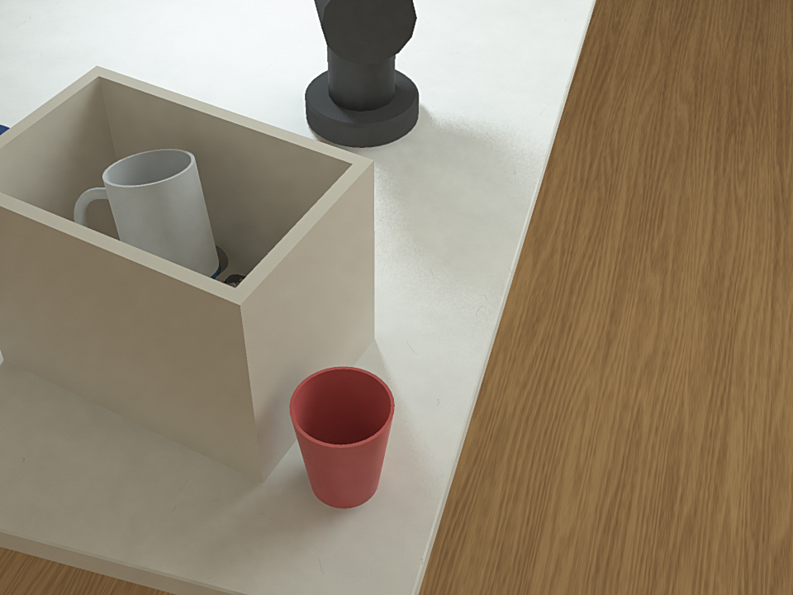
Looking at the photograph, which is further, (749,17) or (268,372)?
(749,17)

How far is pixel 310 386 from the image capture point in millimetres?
888

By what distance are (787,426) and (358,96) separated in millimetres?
1102

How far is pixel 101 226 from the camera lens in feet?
3.52

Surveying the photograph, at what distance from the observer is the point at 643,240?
2.28m

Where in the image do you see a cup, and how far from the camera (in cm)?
(343, 420), 92.8 cm

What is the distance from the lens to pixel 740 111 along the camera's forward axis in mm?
2628

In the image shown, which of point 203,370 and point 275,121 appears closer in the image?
point 203,370

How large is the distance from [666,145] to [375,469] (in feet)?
6.02

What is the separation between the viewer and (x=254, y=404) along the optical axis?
859 mm

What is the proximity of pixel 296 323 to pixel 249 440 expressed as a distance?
108mm

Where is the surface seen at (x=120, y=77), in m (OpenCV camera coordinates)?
(-0.257, -0.205, 0.990)

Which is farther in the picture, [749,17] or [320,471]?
[749,17]

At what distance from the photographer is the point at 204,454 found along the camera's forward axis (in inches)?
37.41

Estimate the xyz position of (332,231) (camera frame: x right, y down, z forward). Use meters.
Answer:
(-0.053, -0.054, 0.878)

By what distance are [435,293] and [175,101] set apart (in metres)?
0.33

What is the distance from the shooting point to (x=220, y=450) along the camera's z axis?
93.2 cm

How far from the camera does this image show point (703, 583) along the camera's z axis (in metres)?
1.69
